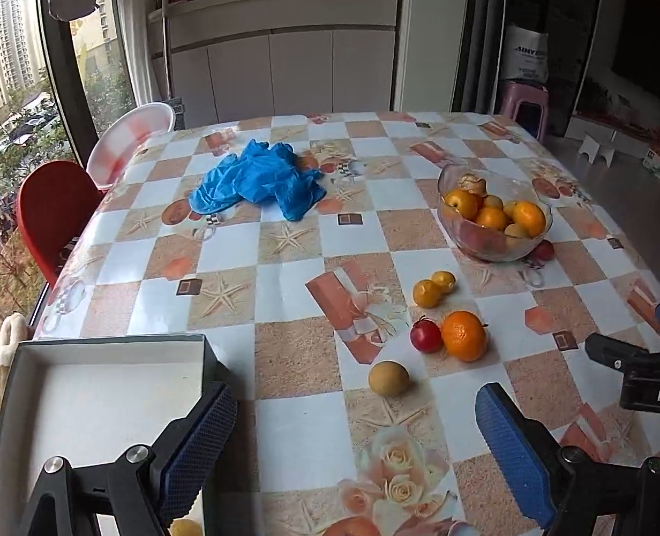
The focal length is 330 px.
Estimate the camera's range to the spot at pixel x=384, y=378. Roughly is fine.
about 8 inches
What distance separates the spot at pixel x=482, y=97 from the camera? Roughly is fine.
about 53 inches
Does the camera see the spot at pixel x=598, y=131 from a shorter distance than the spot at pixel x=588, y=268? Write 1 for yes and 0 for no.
0
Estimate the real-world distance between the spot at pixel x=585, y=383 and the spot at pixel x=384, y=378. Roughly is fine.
about 7 inches
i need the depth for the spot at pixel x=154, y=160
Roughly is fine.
about 18 inches
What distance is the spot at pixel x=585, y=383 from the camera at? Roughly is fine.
about 8 inches
